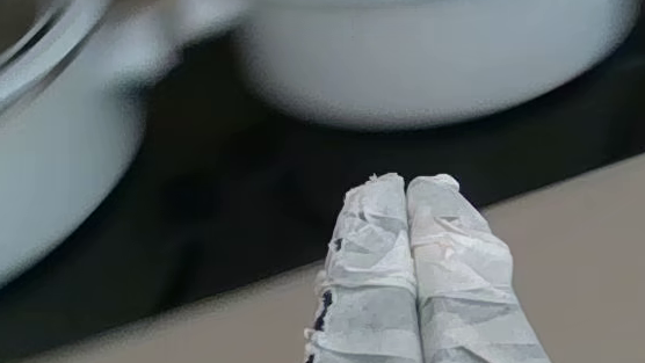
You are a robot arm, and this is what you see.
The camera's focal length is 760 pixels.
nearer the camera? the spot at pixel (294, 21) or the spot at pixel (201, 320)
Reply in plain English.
The spot at pixel (201, 320) is nearer the lens.
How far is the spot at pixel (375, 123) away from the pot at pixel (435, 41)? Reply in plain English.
Estimated: 7.8 centimetres.
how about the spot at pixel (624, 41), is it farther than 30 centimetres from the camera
Yep.
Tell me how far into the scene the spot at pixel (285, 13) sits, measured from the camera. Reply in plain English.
About 53.8 centimetres.
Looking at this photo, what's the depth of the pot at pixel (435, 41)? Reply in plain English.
About 51.7 centimetres.
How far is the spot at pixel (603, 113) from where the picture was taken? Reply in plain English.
I'd estimate 54.1 centimetres.
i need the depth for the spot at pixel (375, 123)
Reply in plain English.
56.2 centimetres or so.
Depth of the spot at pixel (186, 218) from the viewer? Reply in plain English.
It's about 51.7 centimetres away.
